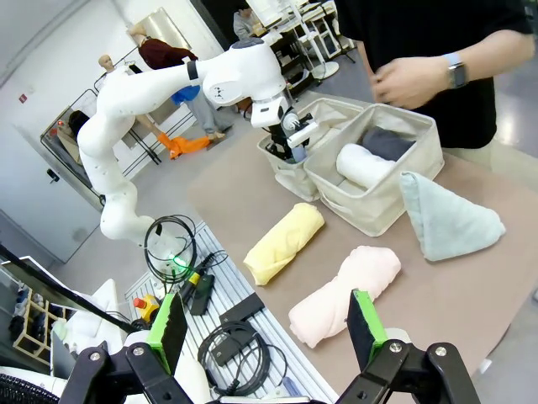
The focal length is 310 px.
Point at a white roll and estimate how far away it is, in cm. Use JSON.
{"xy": [363, 167], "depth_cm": 70.6}
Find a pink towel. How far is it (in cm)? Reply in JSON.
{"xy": [371, 268], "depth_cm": 54.6}
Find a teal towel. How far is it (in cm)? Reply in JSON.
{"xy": [452, 226], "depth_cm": 48.1}
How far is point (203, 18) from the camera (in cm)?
382.6
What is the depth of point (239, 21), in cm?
320.8
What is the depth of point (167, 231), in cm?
112.4
